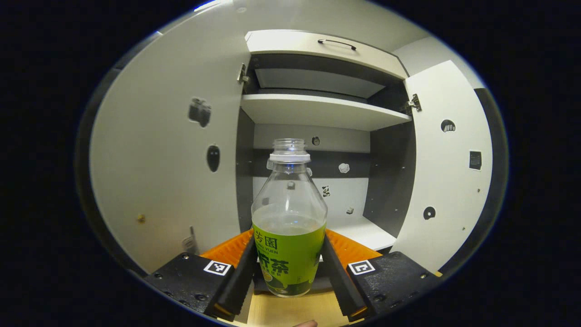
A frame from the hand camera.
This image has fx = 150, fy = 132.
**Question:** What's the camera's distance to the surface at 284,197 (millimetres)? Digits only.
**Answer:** 103

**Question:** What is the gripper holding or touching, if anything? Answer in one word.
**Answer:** Bottle

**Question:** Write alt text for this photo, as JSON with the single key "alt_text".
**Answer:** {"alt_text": "Fisheye view of a clear plastic bottle with a green label between gripper fingers, in front of an open white cabinet."}

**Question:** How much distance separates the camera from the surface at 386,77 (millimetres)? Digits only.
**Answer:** 305

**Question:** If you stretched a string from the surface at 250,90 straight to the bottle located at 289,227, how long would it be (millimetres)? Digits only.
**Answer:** 402

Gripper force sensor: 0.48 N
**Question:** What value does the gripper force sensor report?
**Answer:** The gripper force sensor reports 0.48 N.

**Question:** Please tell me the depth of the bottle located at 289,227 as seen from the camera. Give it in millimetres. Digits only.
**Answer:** 93

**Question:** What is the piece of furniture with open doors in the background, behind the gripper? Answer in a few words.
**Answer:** A white cabinet

